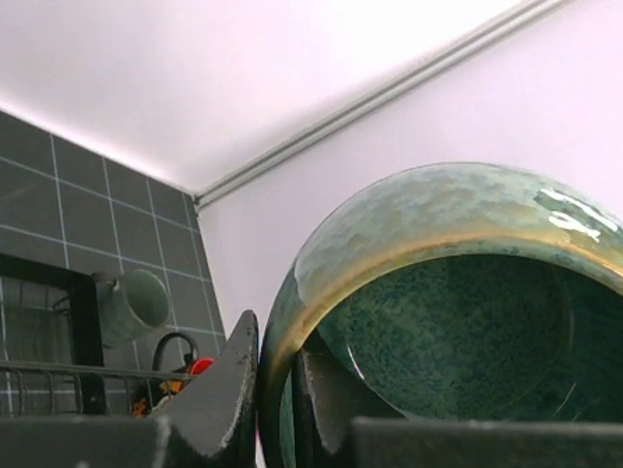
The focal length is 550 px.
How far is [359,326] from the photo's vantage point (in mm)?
158

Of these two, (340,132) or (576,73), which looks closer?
(576,73)

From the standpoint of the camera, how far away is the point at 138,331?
28.52 inches

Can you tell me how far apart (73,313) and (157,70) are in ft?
1.249

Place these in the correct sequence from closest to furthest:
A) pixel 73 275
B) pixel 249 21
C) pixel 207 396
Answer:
pixel 207 396
pixel 73 275
pixel 249 21

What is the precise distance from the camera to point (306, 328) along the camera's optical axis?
0.358 feet

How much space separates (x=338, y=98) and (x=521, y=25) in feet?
1.090

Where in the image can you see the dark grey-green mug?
(133,302)

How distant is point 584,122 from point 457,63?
0.242 m

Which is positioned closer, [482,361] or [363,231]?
[363,231]

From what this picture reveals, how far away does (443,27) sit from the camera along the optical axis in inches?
37.22

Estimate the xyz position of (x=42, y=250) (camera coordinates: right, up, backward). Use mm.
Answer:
(-362, -22, -720)

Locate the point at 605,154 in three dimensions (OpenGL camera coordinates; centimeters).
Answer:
(45.0, 12.1, -86.1)

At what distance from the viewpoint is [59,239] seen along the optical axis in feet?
2.484

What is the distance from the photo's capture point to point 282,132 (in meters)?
1.075

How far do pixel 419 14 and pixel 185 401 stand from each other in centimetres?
91.8

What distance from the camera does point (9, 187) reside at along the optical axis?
718mm

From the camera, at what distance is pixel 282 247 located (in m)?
1.088
